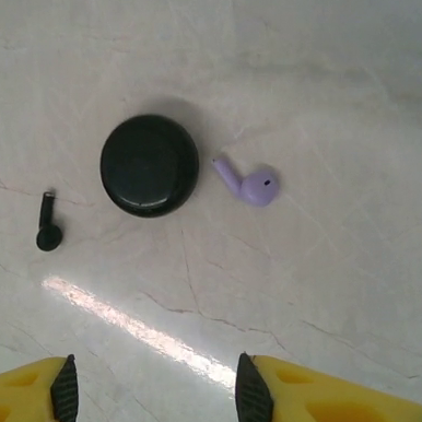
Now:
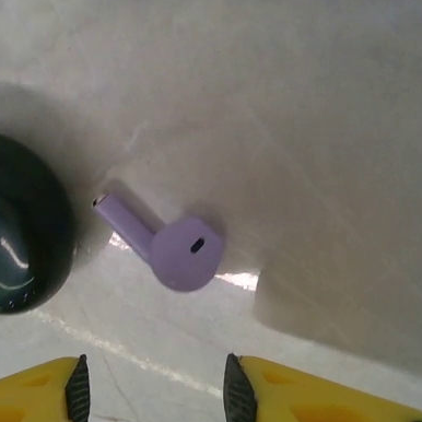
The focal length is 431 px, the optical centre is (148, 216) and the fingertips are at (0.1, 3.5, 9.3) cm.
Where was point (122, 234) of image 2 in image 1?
[224, 179]
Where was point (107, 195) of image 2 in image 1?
[219, 158]
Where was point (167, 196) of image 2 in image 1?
[251, 162]
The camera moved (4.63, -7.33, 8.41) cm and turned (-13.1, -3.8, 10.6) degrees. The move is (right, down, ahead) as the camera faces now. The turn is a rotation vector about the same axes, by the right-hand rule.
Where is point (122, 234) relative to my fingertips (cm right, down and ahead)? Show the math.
In image 1: (224, 179)
Lens distortion: small
Without the rotation = (224, 179) rotated by (13.1, 3.8, -10.6) degrees = (240, 58)
Shift in y = 58 - 234 = -176 px
Pixels from centre = 58 - 216 = -158 px
Depth = (focal length * move down - pixels from centre * move ahead) / shift = (431 * (-7.33) - (-158) * 8.41) / (-176) = (-3159.23 - (-1328.78)) / (-176) = -1830.45 / (-176) = 10.4 cm
Right of the camera = (x - centre x) * depth / focal length = (122 - 148) * 10.4 / 431 = -0.6 cm
Down from the camera = (y - centre y) * depth / focal length = (234 - 216) * 10.4 / 431 = 0.4 cm
Offset = (right, down, depth) - fingertips = (-0.6, 0.4, 10.4) - (0.1, 3.5, 9.3) = (-0.7, -3.1, 1.1) cm
Would the fingertips close on that exact spot? no
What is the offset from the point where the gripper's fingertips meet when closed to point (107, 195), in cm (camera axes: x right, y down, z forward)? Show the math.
In image 1: (219, 158)
Lens distortion: small
Without the rotation = (219, 158) rotated by (13.1, 3.8, -10.6) degrees = (232, 35)
Shift in y = 35 - 195 = -160 px
Pixels from centre = 35 - 216 = -181 px
Depth = (focal length * move down - pixels from centre * move ahead) / shift = (431 * (-7.33) - (-181) * 8.41) / (-160) = (-3159.23 - (-1522.21)) / (-160) = -1637.02 / (-160) = 10.2 cm
Right of the camera = (x - centre x) * depth / focal length = (107 - 148) * 10.2 / 431 = -1.0 cm
Down from the camera = (y - centre y) * depth / focal length = (195 - 216) * 10.2 / 431 = -0.5 cm
Offset = (right, down, depth) - fingertips = (-1.0, -0.5, 10.2) - (0.1, 3.5, 9.3) = (-1.1, -4.0, 0.9) cm
Would the fingertips close on that exact spot? no
